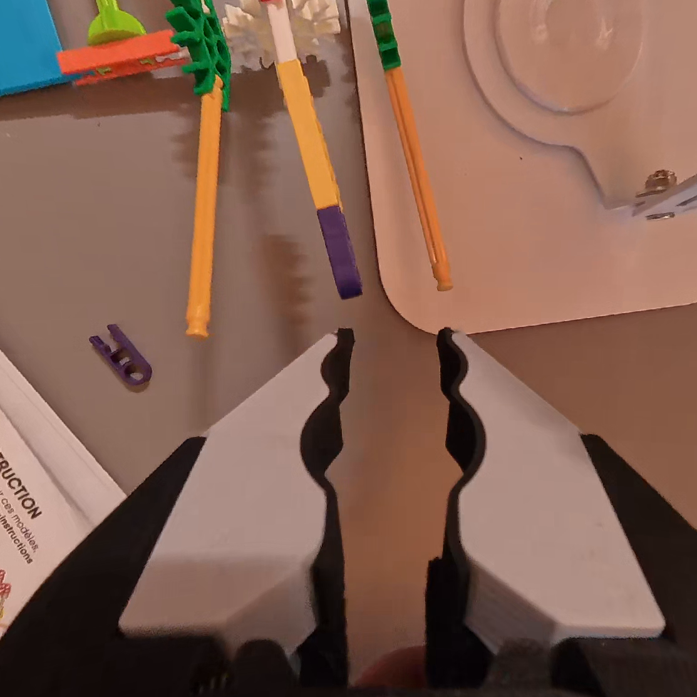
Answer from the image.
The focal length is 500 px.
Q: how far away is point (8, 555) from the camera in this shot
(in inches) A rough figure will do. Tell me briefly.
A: 7 inches from the camera.
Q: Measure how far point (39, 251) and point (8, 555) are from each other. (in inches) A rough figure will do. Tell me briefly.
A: About 4 inches apart.
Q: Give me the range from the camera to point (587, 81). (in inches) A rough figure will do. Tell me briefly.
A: I'd say 8 inches.
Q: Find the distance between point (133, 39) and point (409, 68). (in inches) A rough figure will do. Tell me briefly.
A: Looks like 4 inches.
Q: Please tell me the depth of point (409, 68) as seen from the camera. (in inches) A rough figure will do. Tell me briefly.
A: Roughly 8 inches from the viewpoint.
